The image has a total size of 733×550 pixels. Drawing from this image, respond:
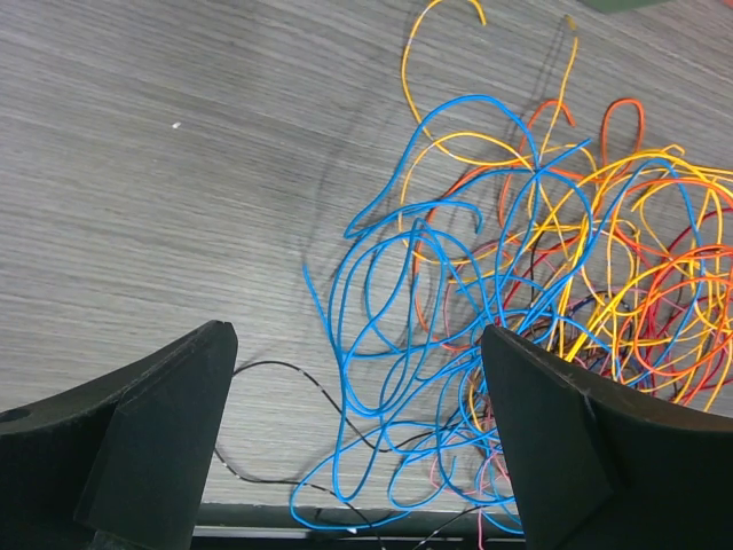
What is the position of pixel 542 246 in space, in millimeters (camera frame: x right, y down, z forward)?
(105, -18, 270)

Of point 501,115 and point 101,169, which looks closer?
point 101,169

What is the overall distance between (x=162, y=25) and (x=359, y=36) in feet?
0.276

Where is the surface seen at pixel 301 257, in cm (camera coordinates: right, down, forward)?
(-3.4, -1.1, 23.6)

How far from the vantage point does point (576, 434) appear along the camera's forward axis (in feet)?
0.273

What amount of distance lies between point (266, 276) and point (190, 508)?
137 millimetres

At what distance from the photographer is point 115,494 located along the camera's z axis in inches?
3.02

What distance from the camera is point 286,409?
0.267 meters

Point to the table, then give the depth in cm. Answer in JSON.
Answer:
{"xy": [172, 172], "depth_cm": 20.6}

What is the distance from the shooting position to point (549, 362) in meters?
0.103

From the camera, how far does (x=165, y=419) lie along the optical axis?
0.314 ft

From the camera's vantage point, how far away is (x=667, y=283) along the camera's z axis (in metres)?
0.303

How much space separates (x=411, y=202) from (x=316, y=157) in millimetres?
56

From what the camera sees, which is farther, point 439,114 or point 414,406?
point 414,406

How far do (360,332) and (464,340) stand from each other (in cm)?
6.8

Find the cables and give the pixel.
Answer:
(550, 297)

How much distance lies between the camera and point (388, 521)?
1.079ft

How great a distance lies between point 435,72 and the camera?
21.9 centimetres

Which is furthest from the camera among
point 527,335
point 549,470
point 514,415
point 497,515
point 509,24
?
point 497,515
